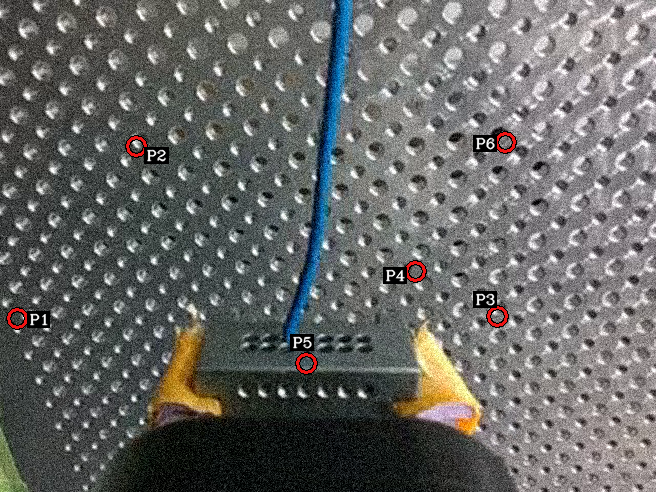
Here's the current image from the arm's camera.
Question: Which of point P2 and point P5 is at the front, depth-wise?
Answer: point P5

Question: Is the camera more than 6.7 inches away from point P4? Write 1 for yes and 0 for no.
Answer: 1

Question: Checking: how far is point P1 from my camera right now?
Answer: 14.8 inches

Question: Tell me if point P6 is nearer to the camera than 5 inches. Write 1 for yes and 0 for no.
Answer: 0

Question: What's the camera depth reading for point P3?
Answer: 14.1 inches

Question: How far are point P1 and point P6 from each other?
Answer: 11.9 inches

